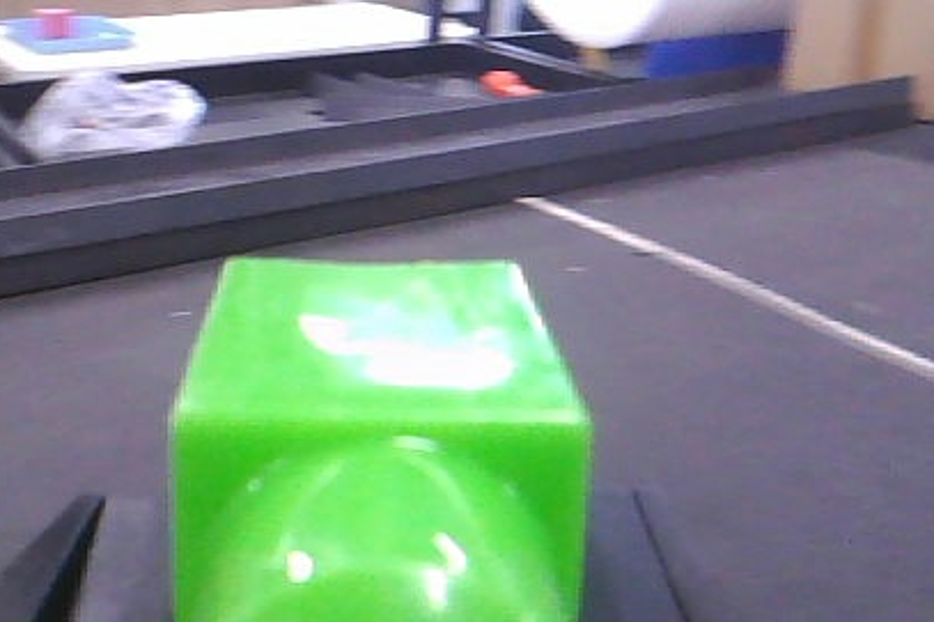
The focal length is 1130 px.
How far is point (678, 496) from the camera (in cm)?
75.4
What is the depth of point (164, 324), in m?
0.99
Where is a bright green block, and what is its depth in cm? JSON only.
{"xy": [382, 444], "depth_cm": 9.8}
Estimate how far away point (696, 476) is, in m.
0.78
